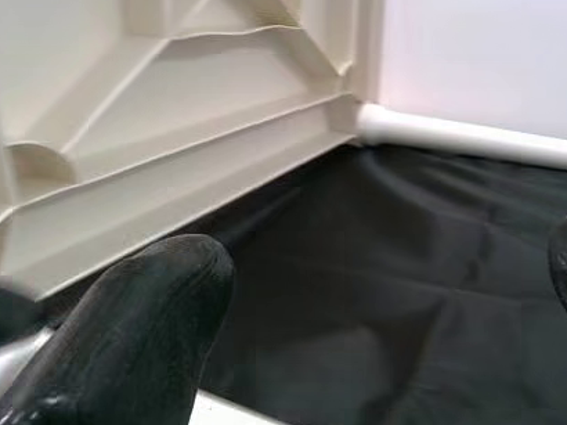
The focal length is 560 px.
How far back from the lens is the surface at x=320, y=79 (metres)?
approx. 0.514 m
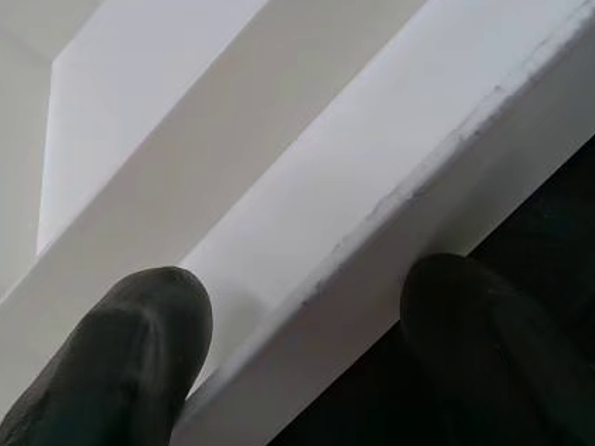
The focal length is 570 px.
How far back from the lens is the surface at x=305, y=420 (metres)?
approx. 0.109 m
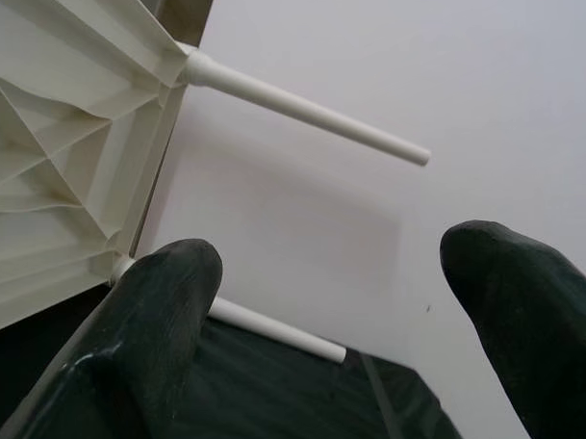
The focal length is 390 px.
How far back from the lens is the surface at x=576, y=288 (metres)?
approx. 0.064 m
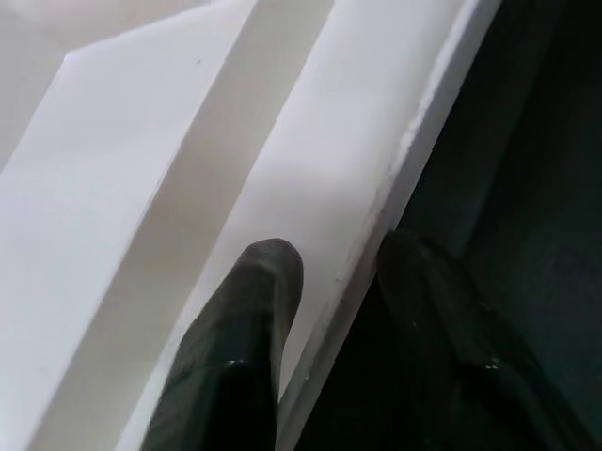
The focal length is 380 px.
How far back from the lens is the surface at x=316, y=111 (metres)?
approx. 0.147 m
